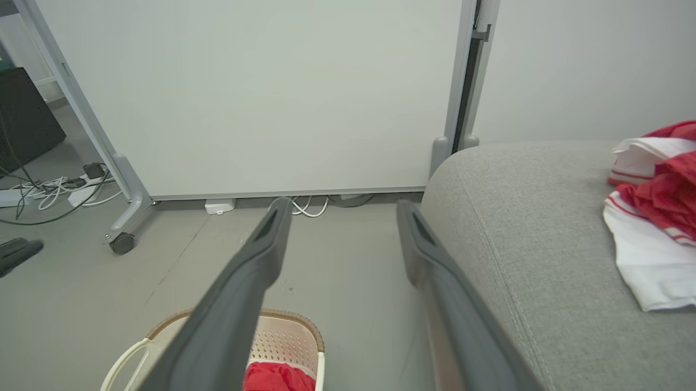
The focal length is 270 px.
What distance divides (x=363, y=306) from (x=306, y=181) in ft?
1.294

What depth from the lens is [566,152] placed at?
1.215ft

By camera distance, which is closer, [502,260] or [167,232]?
[502,260]

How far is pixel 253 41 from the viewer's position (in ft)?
1.915

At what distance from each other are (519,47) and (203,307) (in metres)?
0.733

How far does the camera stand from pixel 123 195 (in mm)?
1029

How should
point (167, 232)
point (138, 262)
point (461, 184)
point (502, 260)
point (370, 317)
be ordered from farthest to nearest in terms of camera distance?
point (167, 232) > point (138, 262) > point (370, 317) > point (461, 184) > point (502, 260)

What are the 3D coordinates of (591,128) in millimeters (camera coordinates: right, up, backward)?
(634, 167, -656)

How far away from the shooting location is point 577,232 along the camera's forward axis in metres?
0.247

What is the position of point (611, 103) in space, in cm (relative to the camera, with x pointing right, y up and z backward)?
(64.8, 22.1, -61.3)

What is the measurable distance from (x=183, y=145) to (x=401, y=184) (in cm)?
64.0

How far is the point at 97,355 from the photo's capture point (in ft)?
1.728

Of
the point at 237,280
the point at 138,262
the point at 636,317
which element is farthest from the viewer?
the point at 138,262

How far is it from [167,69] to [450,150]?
745 millimetres

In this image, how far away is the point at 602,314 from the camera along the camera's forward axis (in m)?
0.187

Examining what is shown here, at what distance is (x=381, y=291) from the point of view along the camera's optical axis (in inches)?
24.10

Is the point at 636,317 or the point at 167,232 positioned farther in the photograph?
the point at 167,232

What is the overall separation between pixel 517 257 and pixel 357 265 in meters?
0.465

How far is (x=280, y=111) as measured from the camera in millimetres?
676

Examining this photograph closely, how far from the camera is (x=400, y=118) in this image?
67.4 centimetres

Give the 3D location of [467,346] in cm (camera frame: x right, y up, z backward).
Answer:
(2.6, -3.3, -5.6)

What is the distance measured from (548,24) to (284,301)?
0.830 meters
